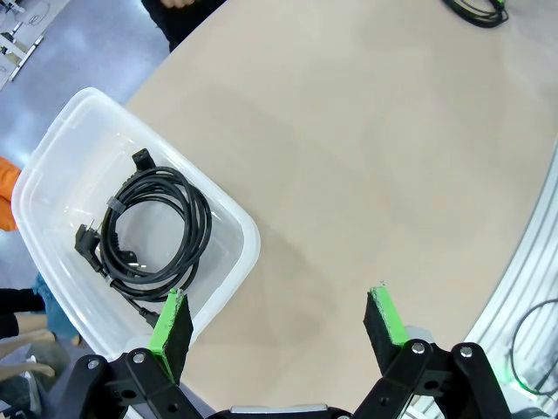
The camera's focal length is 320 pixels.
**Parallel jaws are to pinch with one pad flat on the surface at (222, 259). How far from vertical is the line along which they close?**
approx. 1 deg

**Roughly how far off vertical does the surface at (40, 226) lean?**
approx. 2 deg

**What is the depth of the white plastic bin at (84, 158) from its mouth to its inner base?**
approx. 4.1 inches

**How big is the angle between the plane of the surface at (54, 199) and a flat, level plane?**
approx. 77 deg

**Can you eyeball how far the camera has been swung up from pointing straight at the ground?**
approx. 15 deg

